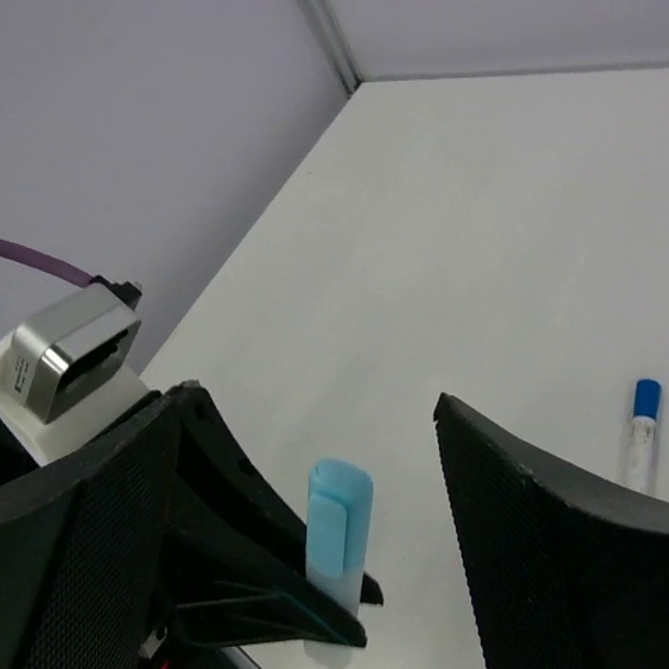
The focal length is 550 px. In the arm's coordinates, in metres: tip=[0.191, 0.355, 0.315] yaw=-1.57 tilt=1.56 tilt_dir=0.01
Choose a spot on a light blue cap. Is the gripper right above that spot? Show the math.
Light blue cap: pixel (339, 491)
Where the gripper would land: (518, 626)
Offset right in the image ~ -0.014 m
Offset up in the image ~ -0.001 m
Image right, in the arm's axes = (cos(yaw), sin(yaw)) = (cos(-1.57), sin(-1.57)) = (0.001, -1.000)
Image up, in the arm's axes = (-sin(yaw), cos(yaw)) = (1.000, 0.001)
Move = offset right * image right + offset up * image up = -0.014 * (0.001, -1.000) + (-0.001) * (1.000, 0.001) = (-0.001, 0.014) m
Target = tip + move = (0.191, 0.355) + (-0.001, 0.014) = (0.190, 0.369) m
Length of the move = sqrt((-0.001)**2 + 0.014**2) = 0.014 m
Lined up (within 0.02 m)? 0.014 < 0.02, so yes
